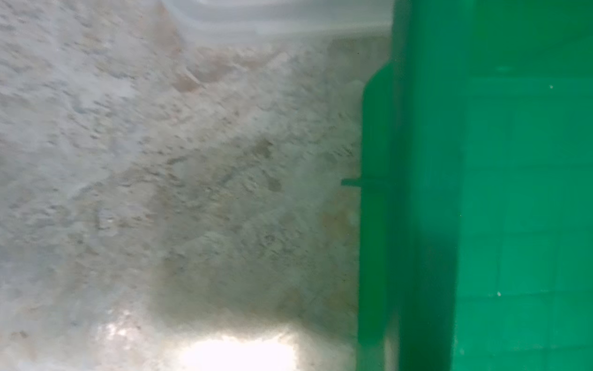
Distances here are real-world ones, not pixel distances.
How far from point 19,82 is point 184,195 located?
0.063 metres

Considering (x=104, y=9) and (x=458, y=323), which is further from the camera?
(x=458, y=323)

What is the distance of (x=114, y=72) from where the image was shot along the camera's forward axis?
106mm

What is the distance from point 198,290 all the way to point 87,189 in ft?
0.172

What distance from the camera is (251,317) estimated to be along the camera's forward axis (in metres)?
0.120

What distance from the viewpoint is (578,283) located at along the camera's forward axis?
0.481ft

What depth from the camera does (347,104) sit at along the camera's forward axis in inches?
4.82

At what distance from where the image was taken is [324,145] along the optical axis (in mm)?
122

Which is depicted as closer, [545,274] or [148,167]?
[148,167]

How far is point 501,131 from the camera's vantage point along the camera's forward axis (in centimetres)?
13.5

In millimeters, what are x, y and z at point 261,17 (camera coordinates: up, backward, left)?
(54, -114, 13)

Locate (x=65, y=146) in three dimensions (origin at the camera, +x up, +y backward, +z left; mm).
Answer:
(12, -104, 80)

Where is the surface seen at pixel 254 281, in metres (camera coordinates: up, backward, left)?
(-0.035, -0.120, 0.017)

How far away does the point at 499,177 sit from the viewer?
0.443ft

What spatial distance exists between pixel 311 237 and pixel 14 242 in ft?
0.351

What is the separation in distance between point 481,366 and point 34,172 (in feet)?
0.626

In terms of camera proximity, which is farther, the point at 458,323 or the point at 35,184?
the point at 458,323

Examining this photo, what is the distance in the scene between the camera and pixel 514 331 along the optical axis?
14.0 centimetres

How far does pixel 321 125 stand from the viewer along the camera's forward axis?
121 millimetres

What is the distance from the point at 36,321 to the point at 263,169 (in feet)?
0.322
